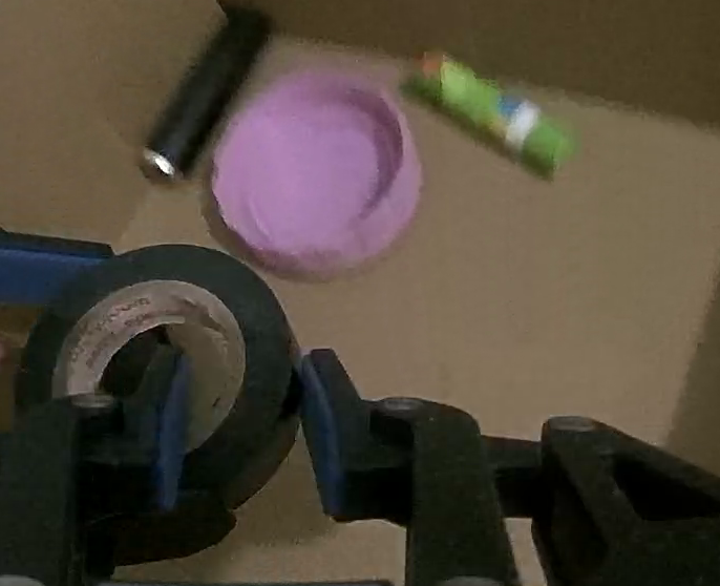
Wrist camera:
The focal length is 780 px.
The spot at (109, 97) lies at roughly 29.0 cm from the camera.
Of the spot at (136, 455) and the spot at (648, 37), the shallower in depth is the spot at (136, 455).
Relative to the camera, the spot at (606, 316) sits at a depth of 25.8 cm.
